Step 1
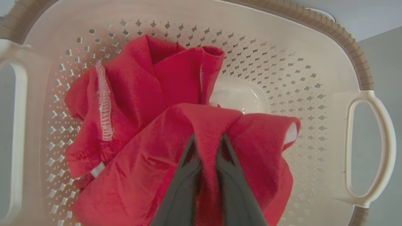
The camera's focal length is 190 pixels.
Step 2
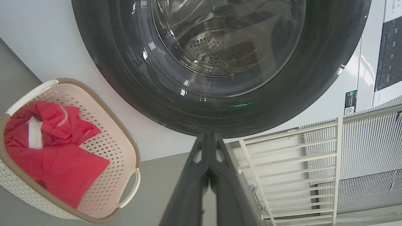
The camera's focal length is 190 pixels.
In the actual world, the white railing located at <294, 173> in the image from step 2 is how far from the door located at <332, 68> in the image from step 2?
~170.0 centimetres
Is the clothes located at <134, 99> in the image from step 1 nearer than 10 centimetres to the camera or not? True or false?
false
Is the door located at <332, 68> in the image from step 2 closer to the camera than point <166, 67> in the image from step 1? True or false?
false
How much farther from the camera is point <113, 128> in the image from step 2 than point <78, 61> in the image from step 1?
33.4 centimetres
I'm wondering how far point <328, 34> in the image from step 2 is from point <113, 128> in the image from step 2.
~52.1 centimetres
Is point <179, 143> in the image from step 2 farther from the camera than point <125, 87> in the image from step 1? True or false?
true
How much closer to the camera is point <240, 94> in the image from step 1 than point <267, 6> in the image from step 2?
8.8 centimetres
